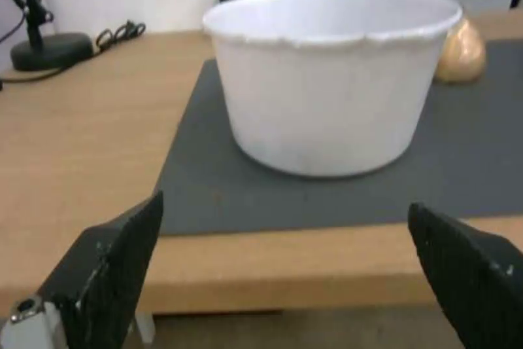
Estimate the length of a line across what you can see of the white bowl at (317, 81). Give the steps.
True size ≈ 17.6 cm
Edge pixels: (223, 84), (431, 78)
Size in the image = sqrt((431 - 223)^2 + (84 - 78)^2) = 208 px
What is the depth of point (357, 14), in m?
0.380
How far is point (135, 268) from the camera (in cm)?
10.4
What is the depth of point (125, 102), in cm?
45.6
